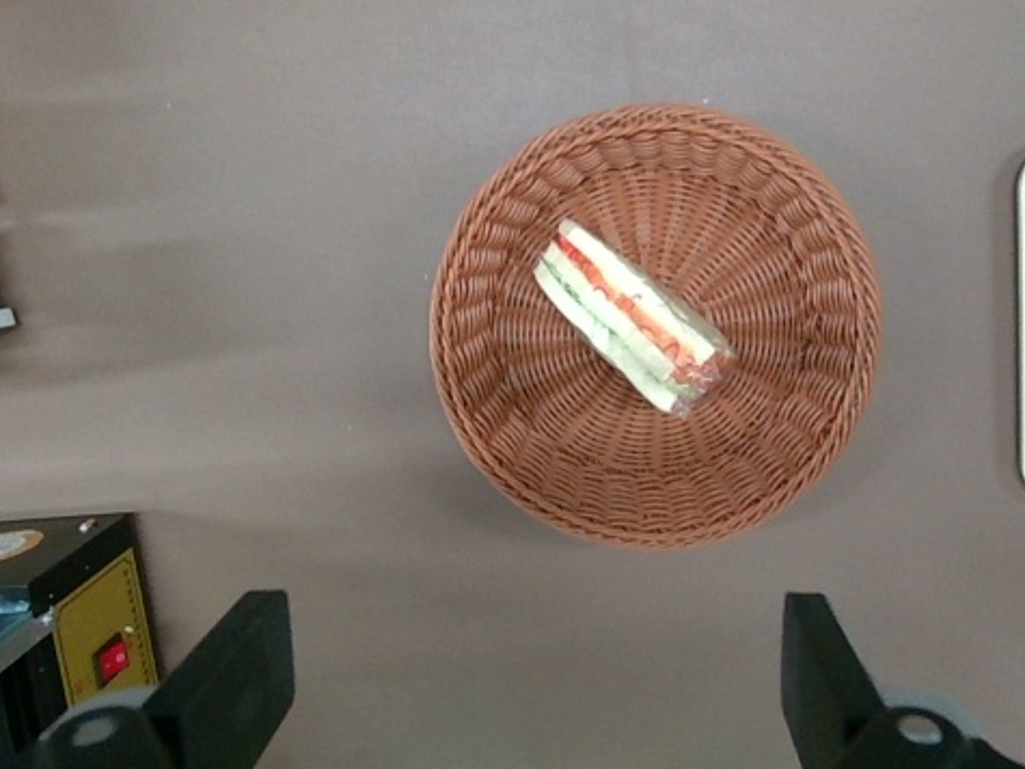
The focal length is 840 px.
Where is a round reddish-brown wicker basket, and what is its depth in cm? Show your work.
Pixel: (726, 217)
Edges: (432, 327), (879, 327)
Span in the image = 879 − 432 = 447 px
Physical span ≈ 29.0 cm
Distance = focal length × physical span ÷ span in the image = 840 × 29.0 ÷ 447 = 54.5 cm
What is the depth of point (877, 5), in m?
0.56
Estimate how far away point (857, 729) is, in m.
0.11
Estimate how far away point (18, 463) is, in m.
0.61
